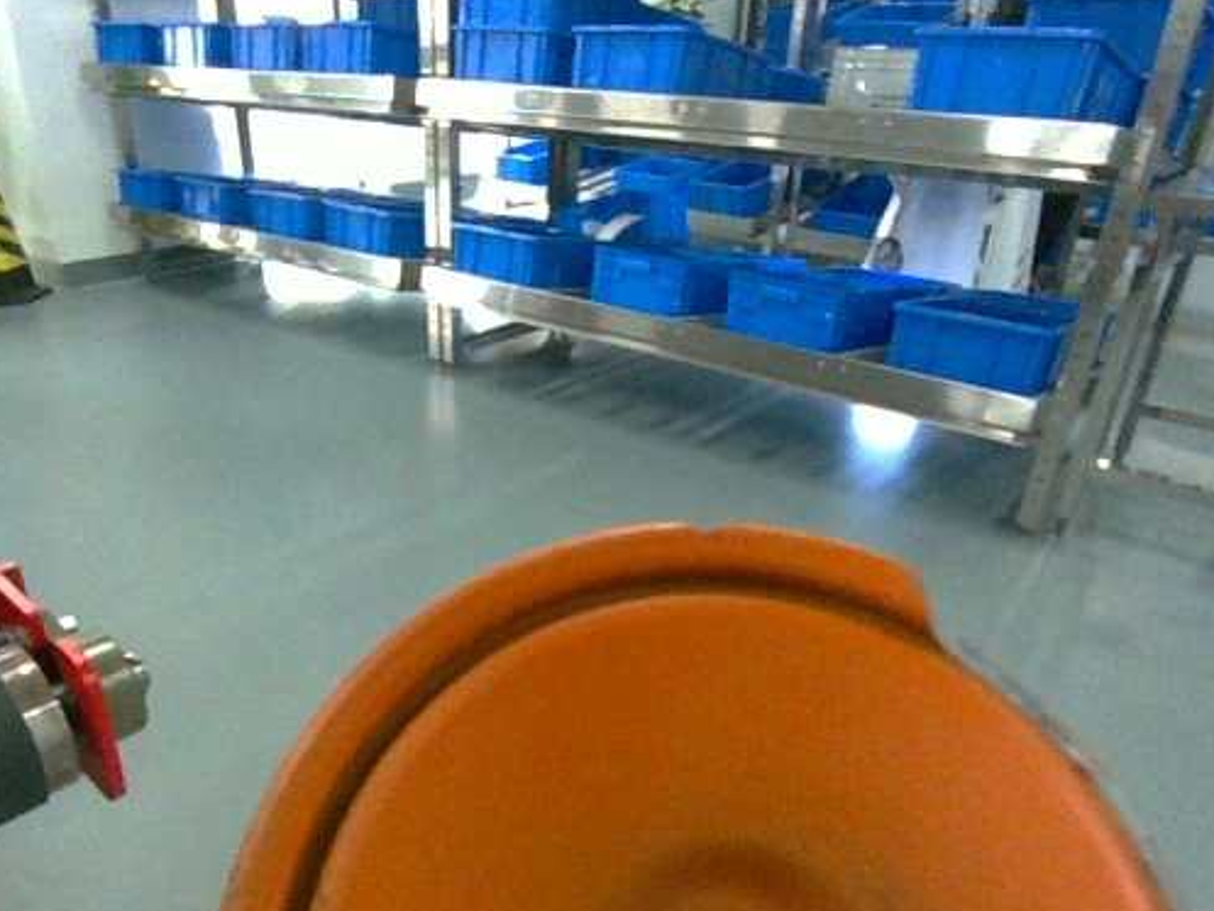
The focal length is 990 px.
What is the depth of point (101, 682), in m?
0.53
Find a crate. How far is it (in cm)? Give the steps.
Pixel: (1000, 343)
Edge pixels: (898, 318), (1064, 351)
Size in the image = √((1064 - 898)² + (351 - 318)²) = 169 px
Actual size ≈ 36.3 cm
Distance = focal length × actual size / size in the image = 990 × 36.3 / 169 = 212.6 cm
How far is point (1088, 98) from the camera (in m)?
1.95
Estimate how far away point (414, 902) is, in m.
0.08
